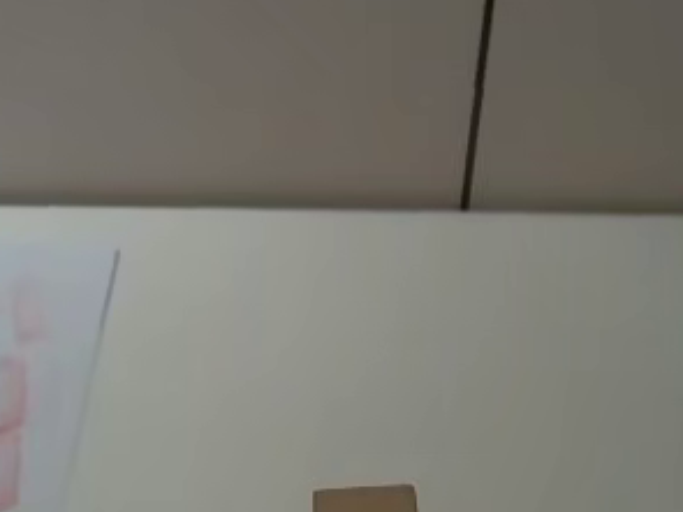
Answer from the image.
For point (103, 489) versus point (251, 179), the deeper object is point (251, 179).
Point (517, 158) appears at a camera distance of 0.423 metres.
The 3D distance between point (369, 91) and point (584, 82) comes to 0.092 metres.
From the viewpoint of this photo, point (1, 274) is 0.406 metres away.
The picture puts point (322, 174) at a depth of 0.432 metres.
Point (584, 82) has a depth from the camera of 0.397 metres.
